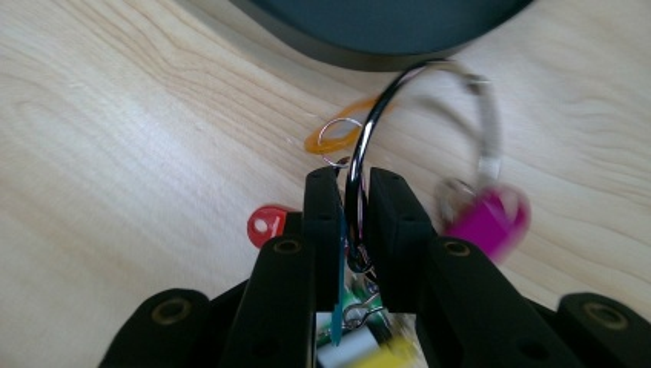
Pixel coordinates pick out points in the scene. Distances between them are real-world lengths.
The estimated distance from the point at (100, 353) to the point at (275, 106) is 0.145 meters.
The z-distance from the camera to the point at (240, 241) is 0.153 meters.
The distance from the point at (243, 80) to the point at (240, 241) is 0.072 meters.
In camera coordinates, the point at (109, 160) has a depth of 0.149 meters.
